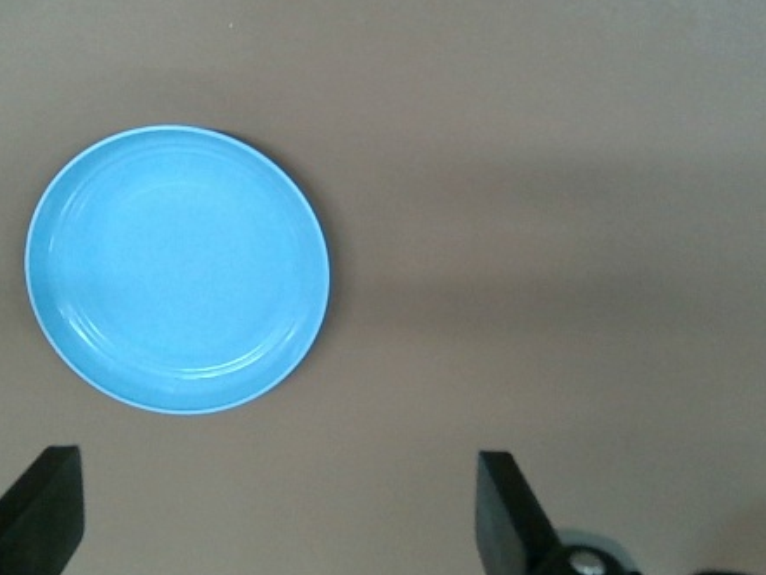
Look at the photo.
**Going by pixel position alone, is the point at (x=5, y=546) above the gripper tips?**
no

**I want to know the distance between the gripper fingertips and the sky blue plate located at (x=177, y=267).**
31.2 cm

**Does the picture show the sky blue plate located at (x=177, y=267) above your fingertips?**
yes

